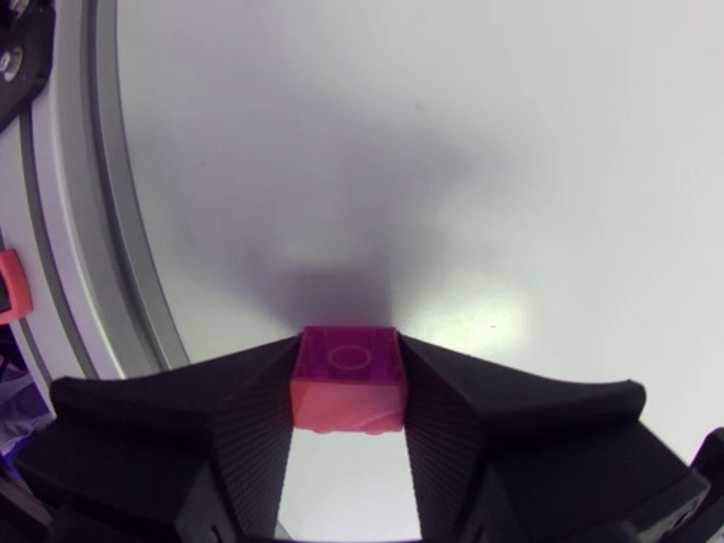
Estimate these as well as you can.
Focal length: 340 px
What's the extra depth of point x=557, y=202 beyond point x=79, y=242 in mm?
28
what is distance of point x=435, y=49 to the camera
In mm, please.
98
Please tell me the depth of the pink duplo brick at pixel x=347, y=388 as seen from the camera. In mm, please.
86
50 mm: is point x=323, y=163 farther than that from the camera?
yes
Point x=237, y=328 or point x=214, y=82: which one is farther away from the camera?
point x=237, y=328
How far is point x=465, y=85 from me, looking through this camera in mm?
101
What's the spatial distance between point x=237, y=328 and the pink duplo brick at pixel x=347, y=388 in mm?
63
